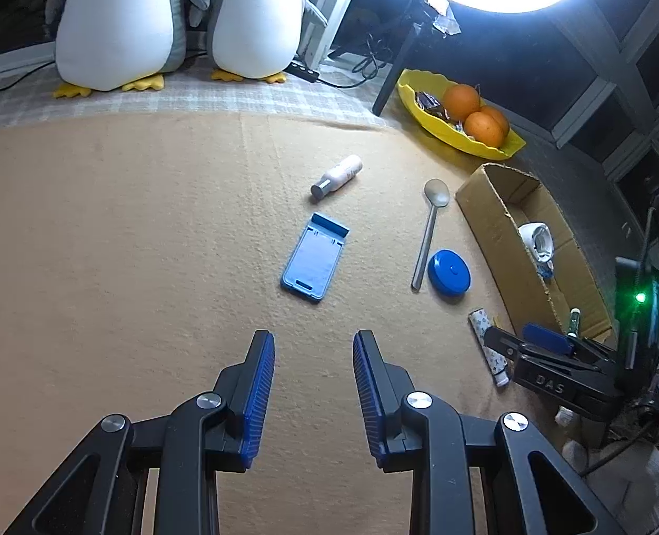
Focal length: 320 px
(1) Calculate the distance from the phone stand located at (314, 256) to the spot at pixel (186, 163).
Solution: approximately 15.0 centimetres
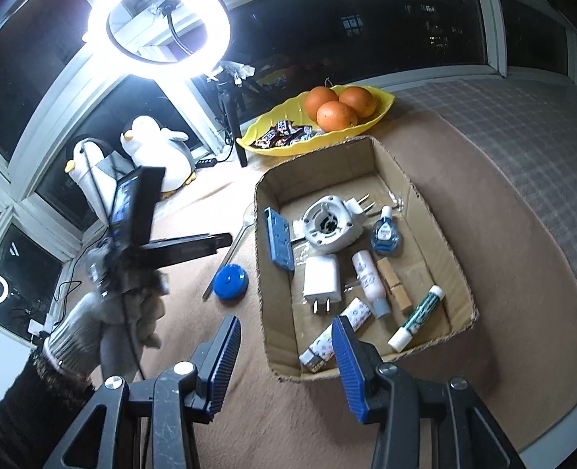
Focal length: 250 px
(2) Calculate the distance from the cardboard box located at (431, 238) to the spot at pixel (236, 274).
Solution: approximately 23.3 centimetres
